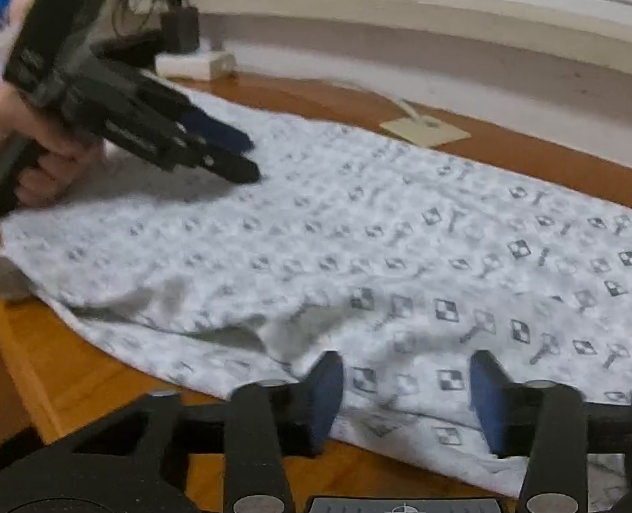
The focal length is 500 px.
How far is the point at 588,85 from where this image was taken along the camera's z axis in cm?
35.8

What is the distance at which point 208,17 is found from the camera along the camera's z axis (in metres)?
0.675

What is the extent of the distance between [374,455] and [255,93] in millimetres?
477

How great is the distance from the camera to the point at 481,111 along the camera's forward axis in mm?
447

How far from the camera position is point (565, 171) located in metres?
0.352

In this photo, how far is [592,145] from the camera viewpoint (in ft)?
1.241

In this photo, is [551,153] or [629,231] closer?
[629,231]

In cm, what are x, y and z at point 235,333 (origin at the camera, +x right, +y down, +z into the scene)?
(-3.6, 3.4, 21.6)

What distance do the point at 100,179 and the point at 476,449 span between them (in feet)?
1.033

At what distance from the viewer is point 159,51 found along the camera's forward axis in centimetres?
73.0

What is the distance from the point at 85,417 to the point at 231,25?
0.614 meters

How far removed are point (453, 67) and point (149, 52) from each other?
1.662ft

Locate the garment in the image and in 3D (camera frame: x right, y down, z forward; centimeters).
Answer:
(464, 265), at (7.7, 0.5, 25.2)

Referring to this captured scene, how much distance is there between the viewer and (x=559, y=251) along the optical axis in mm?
250

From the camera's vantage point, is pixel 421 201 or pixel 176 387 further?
pixel 421 201

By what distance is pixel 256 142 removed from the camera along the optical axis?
1.257ft

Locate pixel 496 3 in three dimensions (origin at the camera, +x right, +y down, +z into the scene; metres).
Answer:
(0.167, -0.247, 0.414)

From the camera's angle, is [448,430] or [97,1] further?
[97,1]
